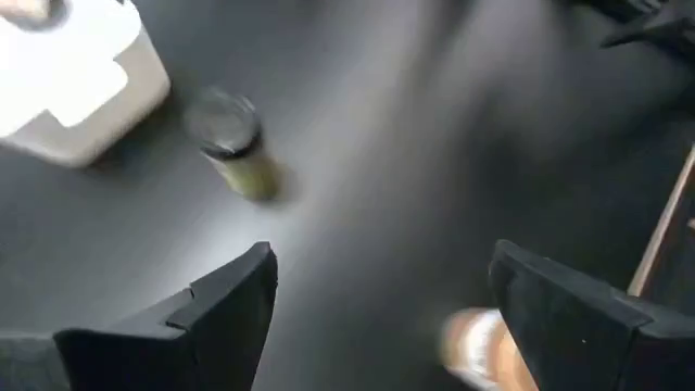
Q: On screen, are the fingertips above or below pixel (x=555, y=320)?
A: Above.
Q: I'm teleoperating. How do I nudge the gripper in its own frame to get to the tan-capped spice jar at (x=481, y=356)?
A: Right 2.9 in, down 4.6 in, forward 3.2 in.
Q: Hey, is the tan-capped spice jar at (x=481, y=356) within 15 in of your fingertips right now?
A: Yes.
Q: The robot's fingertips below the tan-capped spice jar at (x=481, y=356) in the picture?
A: No.
